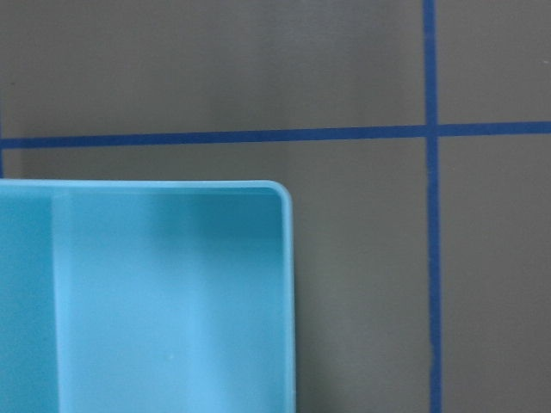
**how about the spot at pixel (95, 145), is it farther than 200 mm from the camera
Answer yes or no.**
Yes.

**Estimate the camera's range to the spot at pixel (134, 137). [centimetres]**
37.1 cm.

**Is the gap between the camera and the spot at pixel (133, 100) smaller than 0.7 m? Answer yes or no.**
Yes.

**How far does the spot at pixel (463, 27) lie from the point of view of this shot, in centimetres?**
33.6 cm.

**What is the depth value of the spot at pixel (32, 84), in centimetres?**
38.0 cm.

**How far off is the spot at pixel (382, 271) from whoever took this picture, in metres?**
0.354 m.

